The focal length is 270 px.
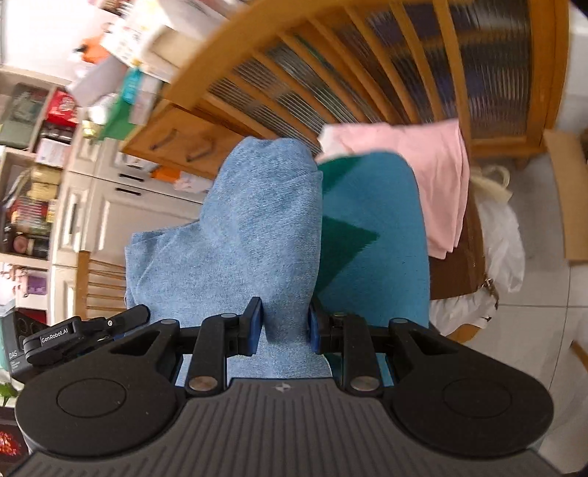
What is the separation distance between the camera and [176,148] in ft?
2.863

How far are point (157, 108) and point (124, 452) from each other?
80.9cm

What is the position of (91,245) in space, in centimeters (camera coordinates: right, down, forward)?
(-101.4, 0.1, 111.7)

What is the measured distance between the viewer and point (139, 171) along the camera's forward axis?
4.219 feet

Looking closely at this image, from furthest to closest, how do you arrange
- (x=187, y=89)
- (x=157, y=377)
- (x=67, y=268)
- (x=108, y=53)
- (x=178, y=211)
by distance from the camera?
(x=178, y=211) → (x=67, y=268) → (x=108, y=53) → (x=187, y=89) → (x=157, y=377)

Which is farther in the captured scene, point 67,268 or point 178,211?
point 178,211

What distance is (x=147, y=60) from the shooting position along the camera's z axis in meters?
0.442

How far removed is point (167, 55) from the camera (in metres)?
0.440

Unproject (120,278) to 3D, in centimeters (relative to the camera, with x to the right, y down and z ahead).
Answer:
(-84.3, 16.3, 115.1)

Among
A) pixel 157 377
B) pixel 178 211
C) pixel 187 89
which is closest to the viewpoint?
pixel 157 377

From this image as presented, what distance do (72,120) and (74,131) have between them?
0.067 meters

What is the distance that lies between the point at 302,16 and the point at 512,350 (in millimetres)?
1036

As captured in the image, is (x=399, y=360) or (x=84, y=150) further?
(x=84, y=150)

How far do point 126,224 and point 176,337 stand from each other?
1.460 meters

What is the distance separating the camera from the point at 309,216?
132mm

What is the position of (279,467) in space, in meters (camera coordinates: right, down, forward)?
(-0.002, 0.038, 0.035)

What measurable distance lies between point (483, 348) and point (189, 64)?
1.108 meters

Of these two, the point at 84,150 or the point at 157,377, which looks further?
the point at 84,150

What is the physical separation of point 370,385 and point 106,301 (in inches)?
55.54

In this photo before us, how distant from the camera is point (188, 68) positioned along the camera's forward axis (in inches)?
15.82

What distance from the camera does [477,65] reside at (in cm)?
39.1

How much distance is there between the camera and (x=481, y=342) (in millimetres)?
712

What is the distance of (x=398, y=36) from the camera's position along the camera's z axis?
395mm
